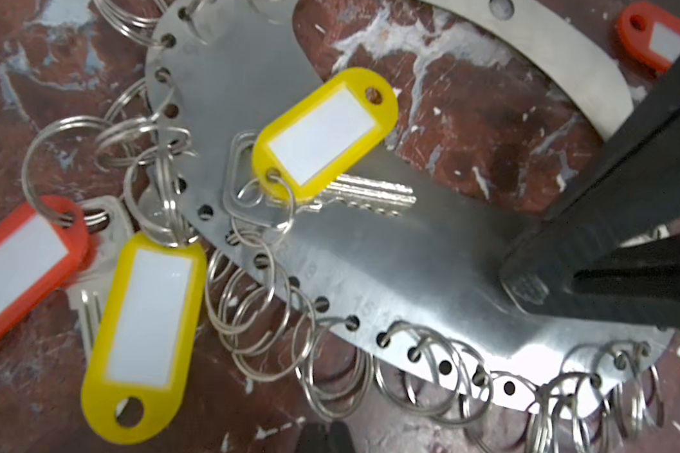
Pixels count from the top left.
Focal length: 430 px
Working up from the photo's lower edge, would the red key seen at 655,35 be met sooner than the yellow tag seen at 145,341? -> No.
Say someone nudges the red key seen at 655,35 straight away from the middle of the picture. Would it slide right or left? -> Right.
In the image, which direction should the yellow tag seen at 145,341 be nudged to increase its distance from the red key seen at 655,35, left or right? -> Left.
